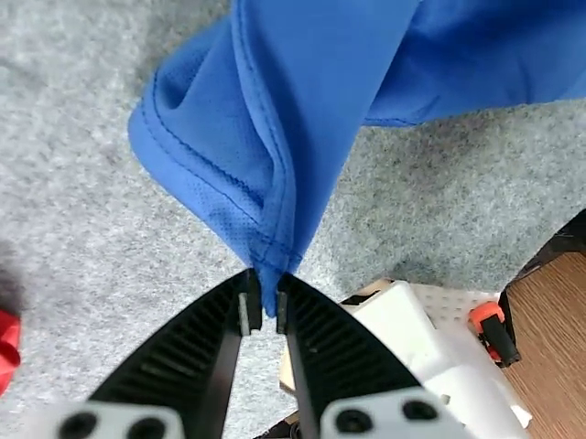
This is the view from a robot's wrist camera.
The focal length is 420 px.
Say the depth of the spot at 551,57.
approximately 163 mm
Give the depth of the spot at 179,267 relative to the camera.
approximately 198 mm
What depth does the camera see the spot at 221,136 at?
approximately 138 mm
